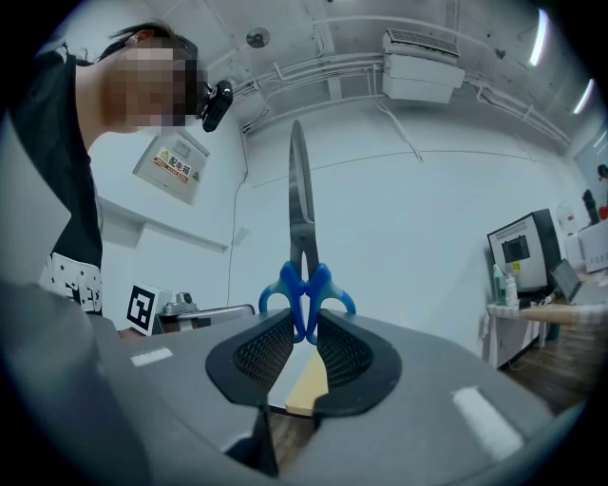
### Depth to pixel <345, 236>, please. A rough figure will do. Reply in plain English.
Somewhere near 102cm.

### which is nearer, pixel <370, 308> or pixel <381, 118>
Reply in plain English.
Pixel <370, 308> is the nearer one.

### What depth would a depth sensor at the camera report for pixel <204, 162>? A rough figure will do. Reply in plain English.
I'd say 98cm.

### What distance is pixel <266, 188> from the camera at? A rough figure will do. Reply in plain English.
Around 135cm.

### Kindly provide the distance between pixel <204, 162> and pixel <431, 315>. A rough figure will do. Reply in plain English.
That's roughly 206cm.

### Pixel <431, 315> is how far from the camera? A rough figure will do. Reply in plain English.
Looks like 70cm.

